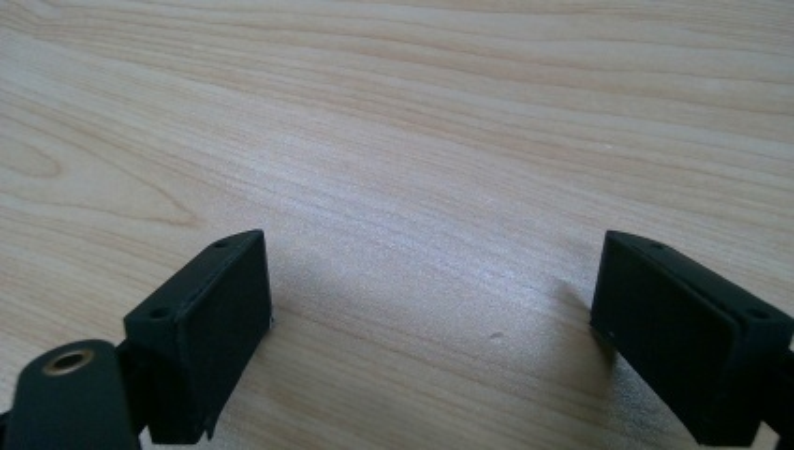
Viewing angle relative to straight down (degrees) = 28
